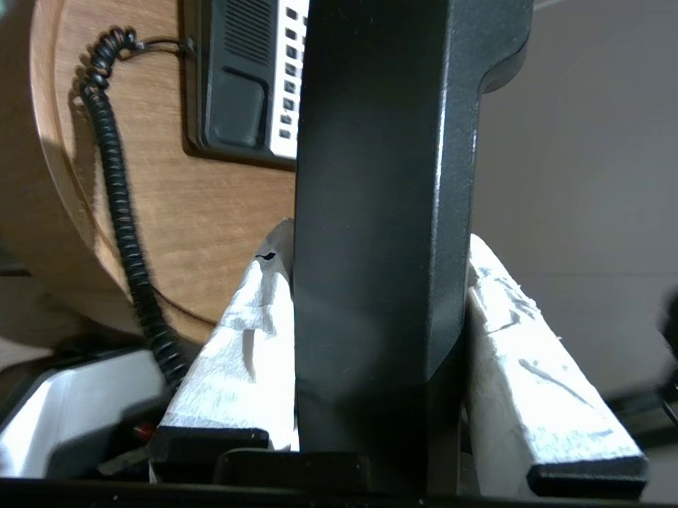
Pick the farther one: the spot at [52, 351] or the spot at [201, 241].
spot at [52, 351]
Pick the farther one: the spot at [244, 77] or the spot at [533, 230].
spot at [533, 230]
Report the depth value at the spot at [543, 177]. (in centimeters) Digits only.
90.3
How much distance separates the camera from the spot at [530, 161]? (in centimeters) Digits only.
91.5
Is the spot at [561, 45] less than 200 cm from the camera?
Yep.
I'd like to know the distance between the spot at [561, 45] and the spot at [244, 77]. (in centimeters) Digits only.
74.3
what is distance between the spot at [52, 351] and the spot at [543, 177]
(in centimeters) Digits only.
98.5
